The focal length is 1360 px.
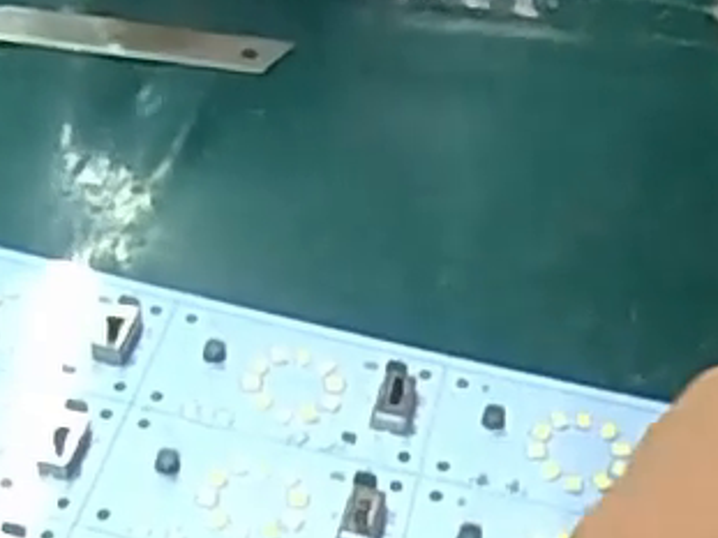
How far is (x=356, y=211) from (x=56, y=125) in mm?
90

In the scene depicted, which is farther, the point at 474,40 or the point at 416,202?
the point at 474,40

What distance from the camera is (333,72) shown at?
429mm

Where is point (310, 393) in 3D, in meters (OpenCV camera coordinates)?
(-0.010, 0.026, 0.282)

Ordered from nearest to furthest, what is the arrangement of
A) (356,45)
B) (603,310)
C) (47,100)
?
(603,310)
(47,100)
(356,45)

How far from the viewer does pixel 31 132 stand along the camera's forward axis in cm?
38.7

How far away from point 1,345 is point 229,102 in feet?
0.484

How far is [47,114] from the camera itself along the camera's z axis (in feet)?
1.288

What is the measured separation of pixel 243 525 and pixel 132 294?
65 mm

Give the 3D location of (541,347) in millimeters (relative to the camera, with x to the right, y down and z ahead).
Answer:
(46, 20, 345)

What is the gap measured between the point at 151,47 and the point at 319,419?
18.5 centimetres

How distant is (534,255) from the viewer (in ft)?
1.211

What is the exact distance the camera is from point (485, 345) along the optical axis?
345 mm

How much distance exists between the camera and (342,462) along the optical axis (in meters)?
0.269

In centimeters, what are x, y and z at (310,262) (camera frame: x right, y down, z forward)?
(-1.3, -0.2, 36.0)

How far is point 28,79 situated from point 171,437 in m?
0.174

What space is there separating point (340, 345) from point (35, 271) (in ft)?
0.230

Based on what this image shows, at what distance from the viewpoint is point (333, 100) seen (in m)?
0.416

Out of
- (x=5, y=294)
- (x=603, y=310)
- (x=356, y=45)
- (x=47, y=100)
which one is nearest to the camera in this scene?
(x=5, y=294)

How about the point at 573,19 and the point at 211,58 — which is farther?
the point at 573,19

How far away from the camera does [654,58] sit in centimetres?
45.1

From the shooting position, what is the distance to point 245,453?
0.880 feet
